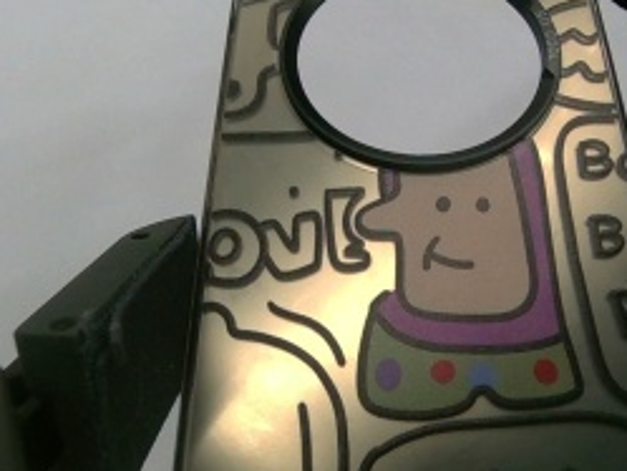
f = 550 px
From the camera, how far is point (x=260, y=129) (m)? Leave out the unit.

0.094

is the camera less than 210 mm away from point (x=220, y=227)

Yes

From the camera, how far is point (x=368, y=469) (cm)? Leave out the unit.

7.0

